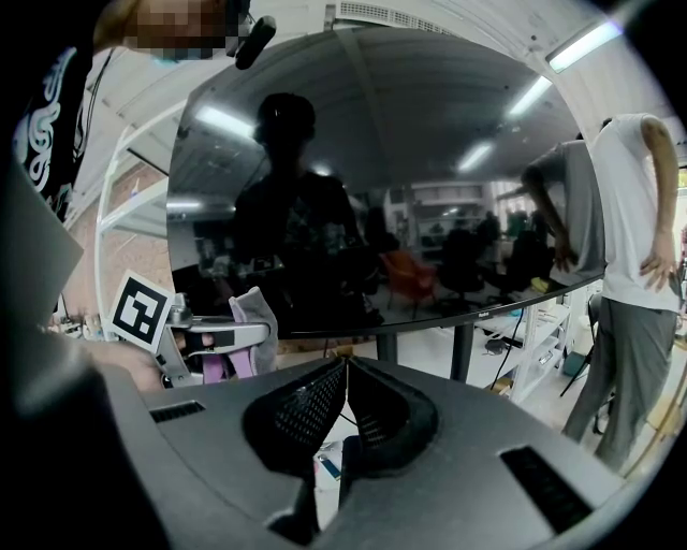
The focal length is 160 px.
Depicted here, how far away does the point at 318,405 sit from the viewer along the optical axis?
7.5 centimetres

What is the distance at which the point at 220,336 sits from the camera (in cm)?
15.2

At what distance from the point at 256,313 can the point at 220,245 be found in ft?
0.487

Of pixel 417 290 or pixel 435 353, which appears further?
pixel 435 353

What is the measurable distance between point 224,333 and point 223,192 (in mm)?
239

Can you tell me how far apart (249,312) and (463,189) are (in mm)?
379

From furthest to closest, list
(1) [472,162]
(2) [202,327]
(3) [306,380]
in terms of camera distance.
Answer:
(1) [472,162], (2) [202,327], (3) [306,380]

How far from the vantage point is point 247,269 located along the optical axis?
249 millimetres

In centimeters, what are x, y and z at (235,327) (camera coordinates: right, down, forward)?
(-13.1, 6.2, 16.7)

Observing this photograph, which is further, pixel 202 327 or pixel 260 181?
pixel 260 181

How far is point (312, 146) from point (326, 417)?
32.4 centimetres

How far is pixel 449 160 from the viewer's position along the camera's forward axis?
0.206 meters

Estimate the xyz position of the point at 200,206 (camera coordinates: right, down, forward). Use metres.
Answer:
(-0.279, -0.132, 0.235)

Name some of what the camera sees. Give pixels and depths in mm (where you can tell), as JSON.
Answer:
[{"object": "white shirt", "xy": [633, 270]}, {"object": "cloth", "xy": [266, 349], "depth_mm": 202}, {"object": "screen", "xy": [376, 194], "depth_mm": 224}]

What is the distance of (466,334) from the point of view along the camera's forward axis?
13.08 inches

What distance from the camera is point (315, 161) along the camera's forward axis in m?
0.219

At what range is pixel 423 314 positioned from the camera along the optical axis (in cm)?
24.4

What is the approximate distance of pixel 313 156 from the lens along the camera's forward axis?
0.713 feet
